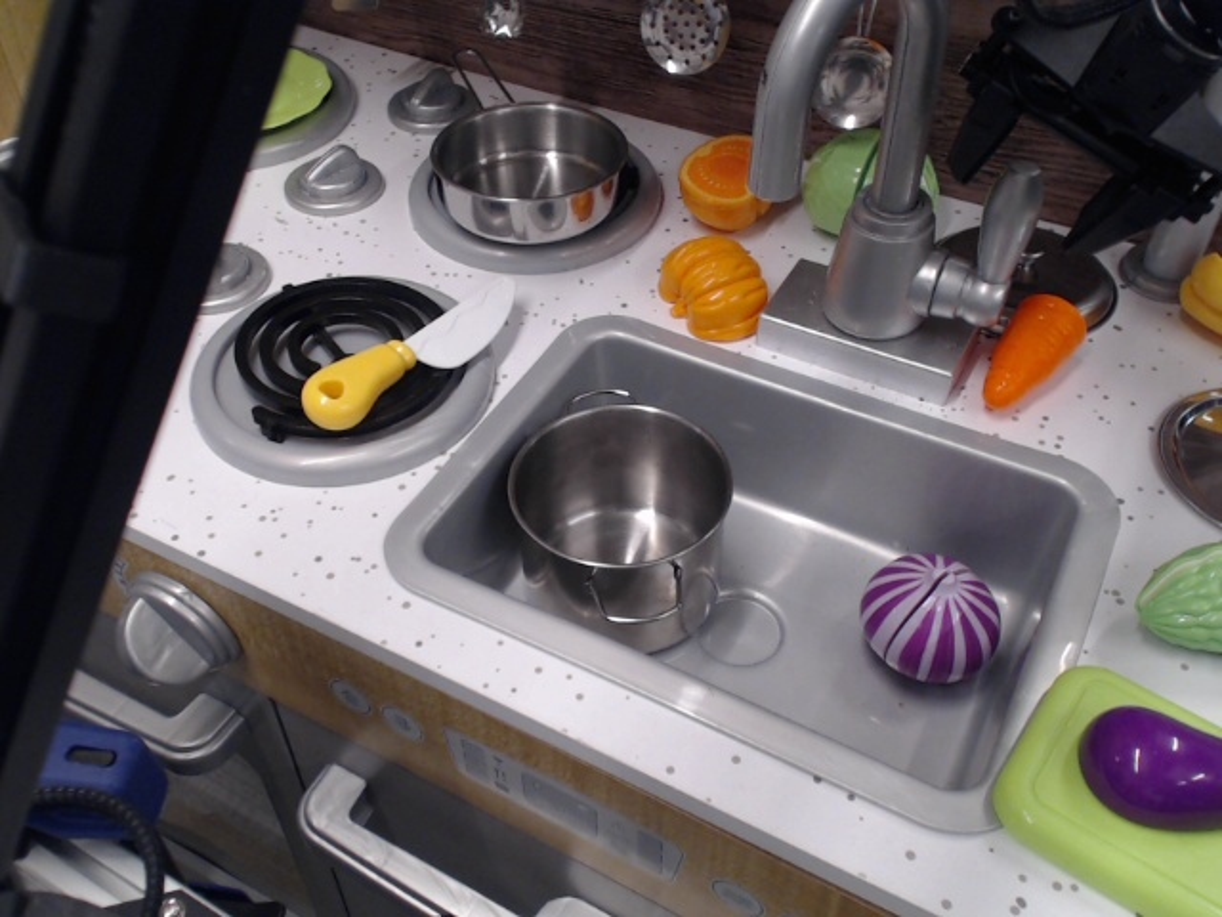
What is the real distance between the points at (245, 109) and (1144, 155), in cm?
37.0
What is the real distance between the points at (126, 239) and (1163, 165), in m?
0.386
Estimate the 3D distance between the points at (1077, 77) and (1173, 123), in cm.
3.7
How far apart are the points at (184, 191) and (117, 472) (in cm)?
4.0
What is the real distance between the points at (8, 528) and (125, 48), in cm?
6.2
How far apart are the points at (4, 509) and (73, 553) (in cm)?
1.3
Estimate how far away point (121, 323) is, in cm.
13.9
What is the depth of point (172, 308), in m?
0.142
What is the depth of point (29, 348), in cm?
13.3
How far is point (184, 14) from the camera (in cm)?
12.3
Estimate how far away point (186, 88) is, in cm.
12.8
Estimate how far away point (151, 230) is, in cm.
13.5
